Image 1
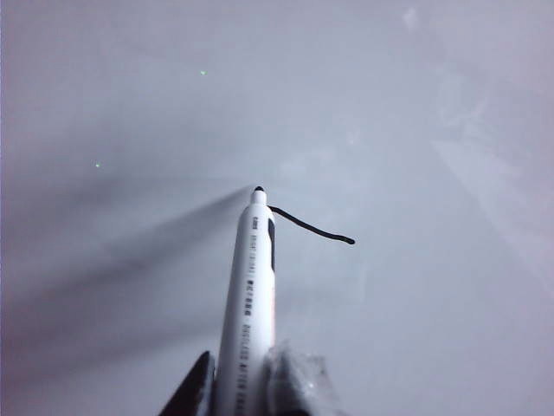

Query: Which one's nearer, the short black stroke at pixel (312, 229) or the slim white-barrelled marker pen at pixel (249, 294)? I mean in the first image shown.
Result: slim white-barrelled marker pen
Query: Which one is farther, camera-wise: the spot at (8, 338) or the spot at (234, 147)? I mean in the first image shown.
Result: spot at (8, 338)
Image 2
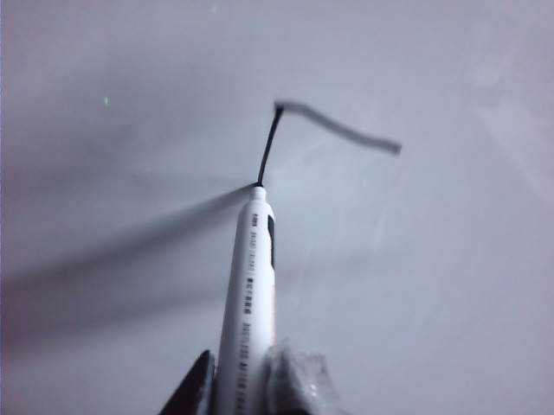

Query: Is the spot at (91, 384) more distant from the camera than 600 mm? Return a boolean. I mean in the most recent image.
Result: False
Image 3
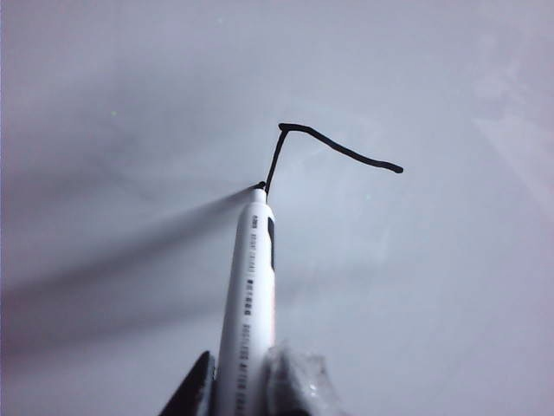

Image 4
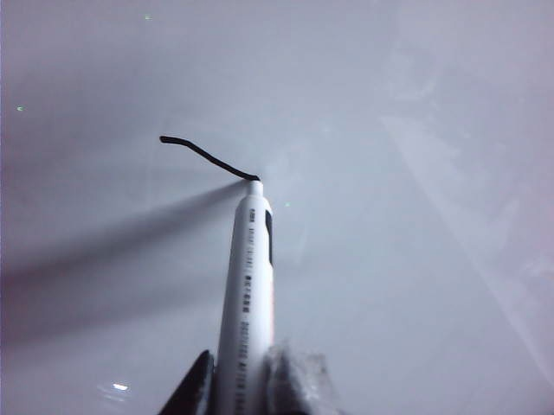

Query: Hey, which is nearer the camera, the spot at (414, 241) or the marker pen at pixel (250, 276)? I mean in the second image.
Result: marker pen at pixel (250, 276)
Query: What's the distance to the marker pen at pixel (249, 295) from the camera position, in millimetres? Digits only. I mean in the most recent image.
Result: 118
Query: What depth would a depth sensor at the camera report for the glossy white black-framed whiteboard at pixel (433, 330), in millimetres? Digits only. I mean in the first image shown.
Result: 216
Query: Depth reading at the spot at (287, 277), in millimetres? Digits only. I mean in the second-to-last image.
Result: 206
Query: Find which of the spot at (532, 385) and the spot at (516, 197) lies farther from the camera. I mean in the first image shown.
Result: spot at (532, 385)
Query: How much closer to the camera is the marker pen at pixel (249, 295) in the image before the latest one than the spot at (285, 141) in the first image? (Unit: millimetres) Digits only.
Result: 68
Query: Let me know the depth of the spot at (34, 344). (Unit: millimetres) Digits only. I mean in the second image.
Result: 265
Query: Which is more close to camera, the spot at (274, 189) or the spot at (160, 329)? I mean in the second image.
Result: spot at (274, 189)
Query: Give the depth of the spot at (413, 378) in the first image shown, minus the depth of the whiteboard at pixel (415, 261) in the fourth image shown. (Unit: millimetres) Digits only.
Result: 31
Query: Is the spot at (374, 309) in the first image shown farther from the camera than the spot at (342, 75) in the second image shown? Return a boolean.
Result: True
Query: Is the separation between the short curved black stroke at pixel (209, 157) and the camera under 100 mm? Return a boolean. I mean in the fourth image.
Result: False
